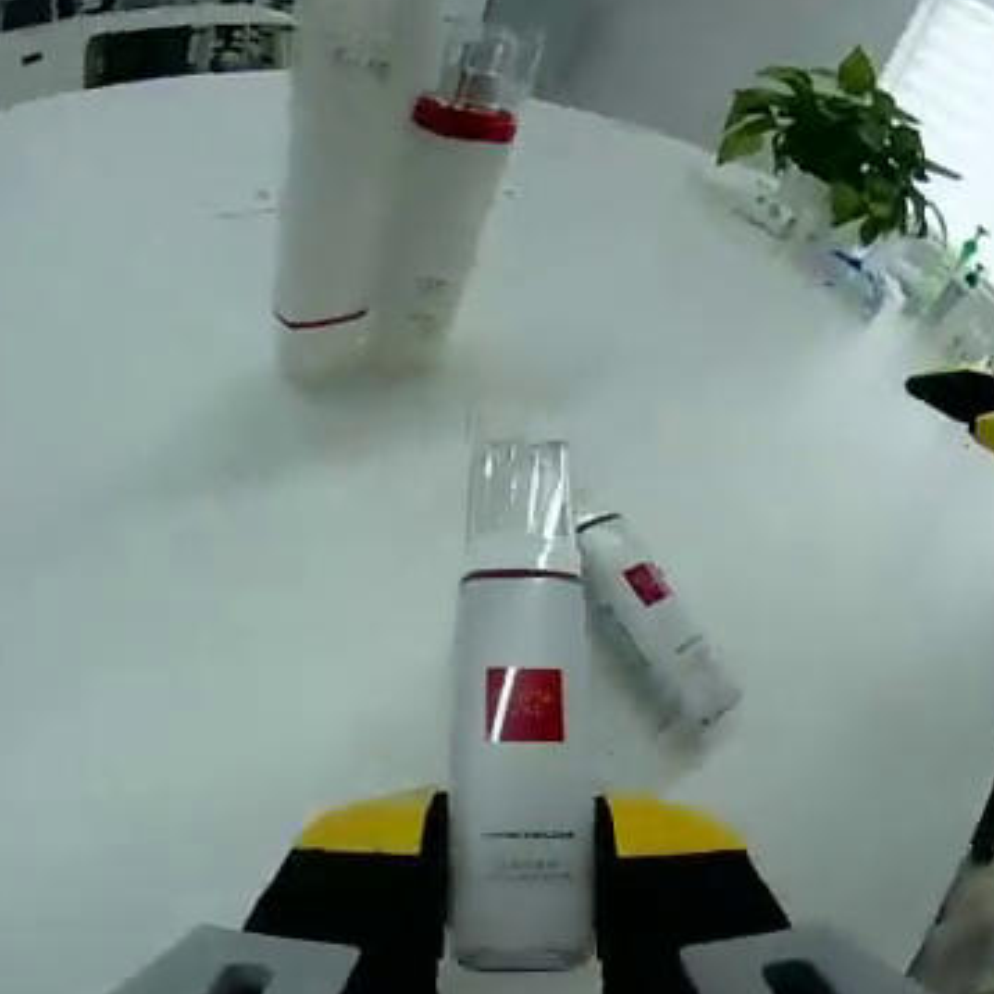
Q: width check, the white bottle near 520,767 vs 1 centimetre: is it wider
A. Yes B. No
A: A
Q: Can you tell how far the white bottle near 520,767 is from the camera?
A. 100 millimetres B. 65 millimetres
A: A
